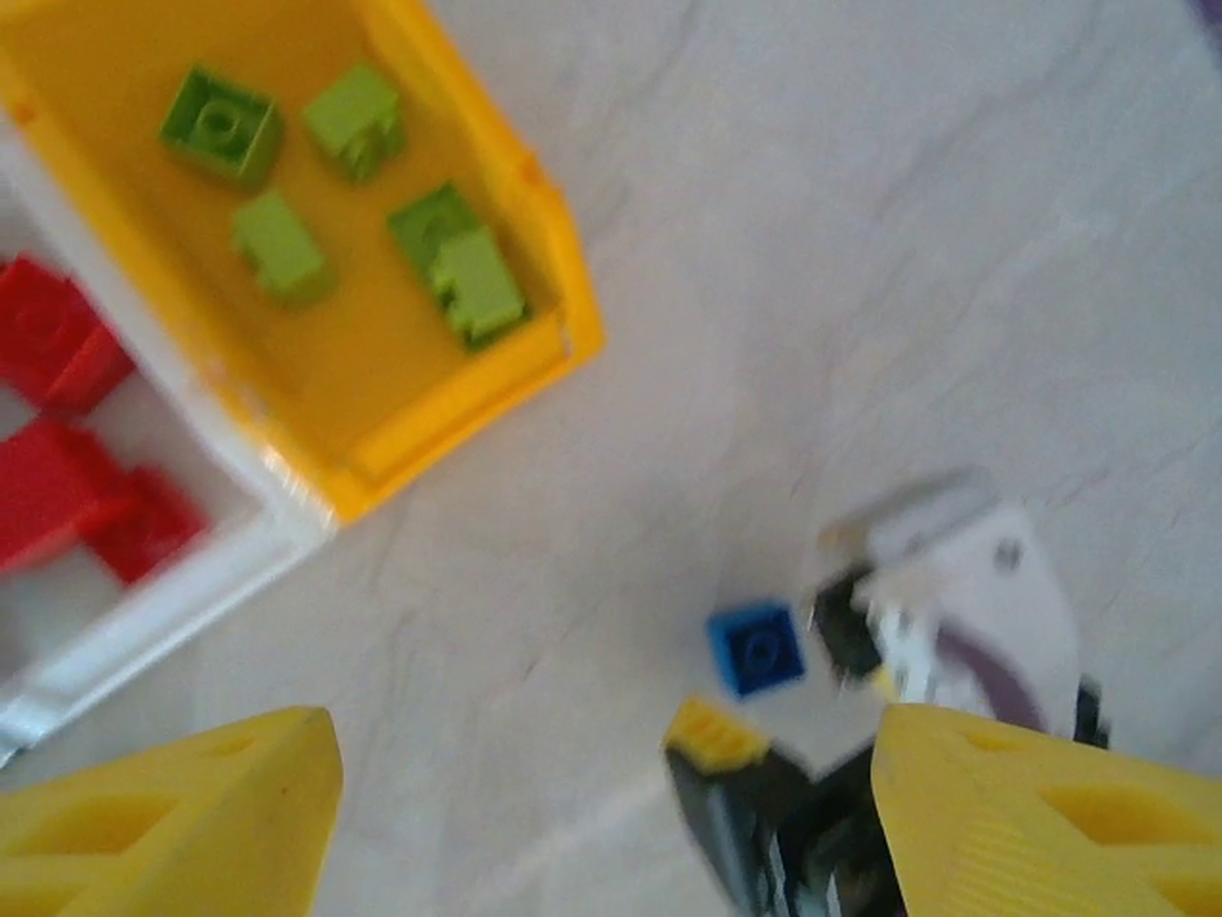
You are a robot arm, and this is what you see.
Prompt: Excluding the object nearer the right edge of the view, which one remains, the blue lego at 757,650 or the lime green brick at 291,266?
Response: the lime green brick

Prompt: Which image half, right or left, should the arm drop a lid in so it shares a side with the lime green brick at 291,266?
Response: left

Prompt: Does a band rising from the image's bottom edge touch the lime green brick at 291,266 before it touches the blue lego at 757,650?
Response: no

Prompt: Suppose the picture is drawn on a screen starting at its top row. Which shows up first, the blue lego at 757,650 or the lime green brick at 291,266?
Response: the lime green brick

